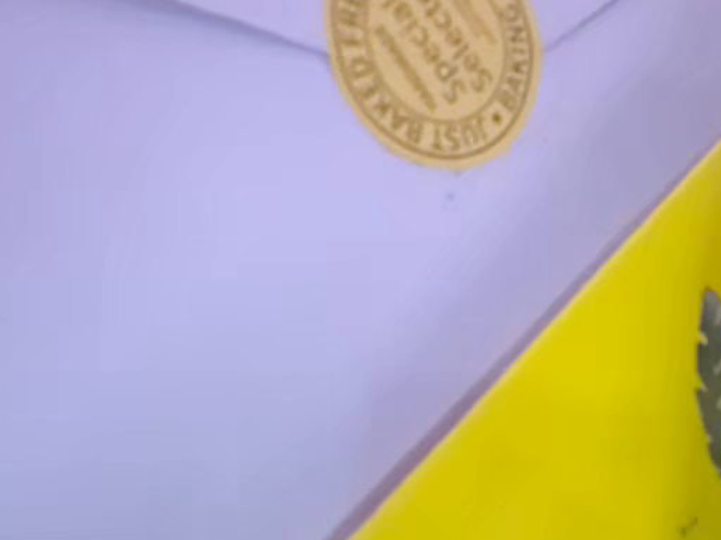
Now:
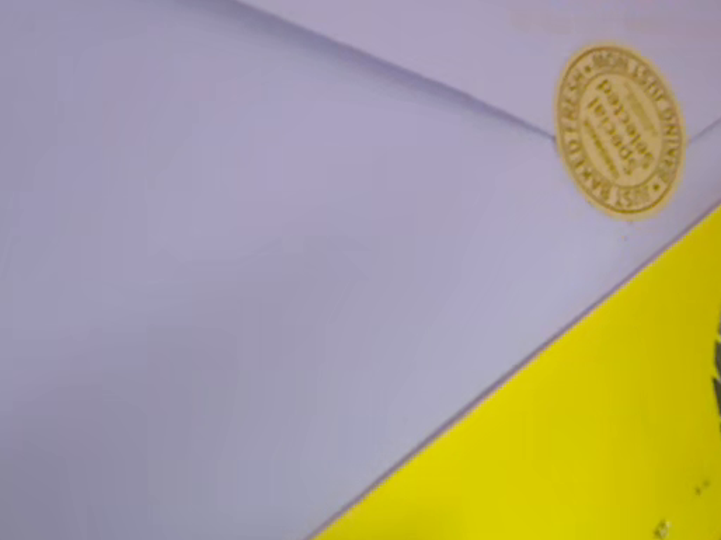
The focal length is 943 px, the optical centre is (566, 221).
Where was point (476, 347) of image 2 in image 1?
out of view
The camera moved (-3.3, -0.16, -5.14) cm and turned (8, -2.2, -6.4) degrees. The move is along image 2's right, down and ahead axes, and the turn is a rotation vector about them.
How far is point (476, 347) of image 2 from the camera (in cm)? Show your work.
In image 1: out of view, so can't triangulate
Estimated depth ≈ 12.2 cm
